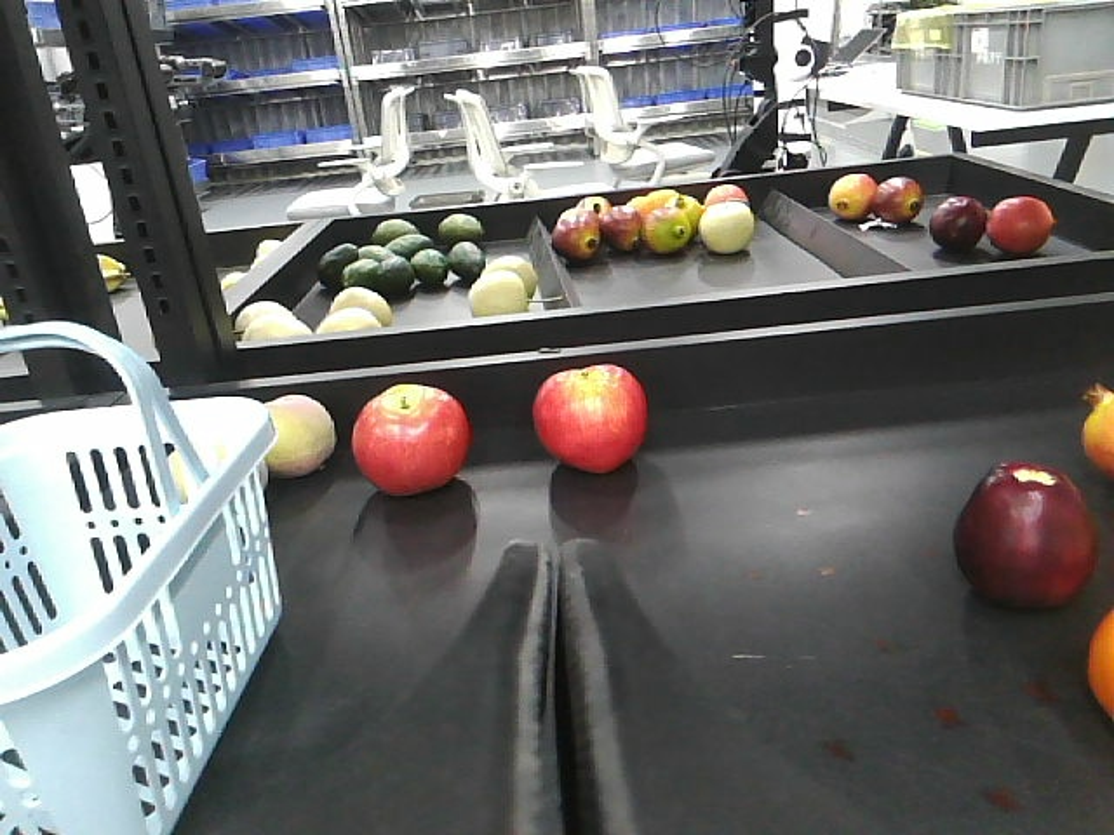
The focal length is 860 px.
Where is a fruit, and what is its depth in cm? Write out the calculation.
Location: (1027, 534)
Opposite edges: (1026, 463), (1026, 606)
Span in the image = 606 - 463 = 143 px
Physical span ≈ 8.3 cm
Distance from the camera = focal length · physical span / span in the image = 860 · 8.3 / 143 = 49.9 cm
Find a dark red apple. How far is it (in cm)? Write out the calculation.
Location: (958, 225)
Opposite edges: (958, 195), (958, 251)
Span in the image = 251 - 195 = 56 px
Physical span ≈ 7.7 cm
Distance from the camera = focal length · physical span / span in the image = 860 · 7.7 / 56 = 118.2 cm
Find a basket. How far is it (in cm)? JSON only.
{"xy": [141, 604], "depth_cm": 37.5}
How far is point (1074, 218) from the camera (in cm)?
117.5
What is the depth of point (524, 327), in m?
0.926
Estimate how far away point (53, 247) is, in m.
0.842
